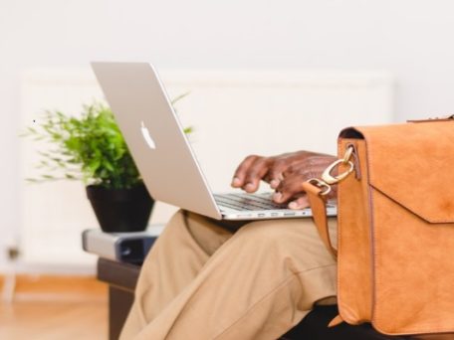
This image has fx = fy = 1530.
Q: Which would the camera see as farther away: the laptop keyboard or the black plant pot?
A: black plant pot
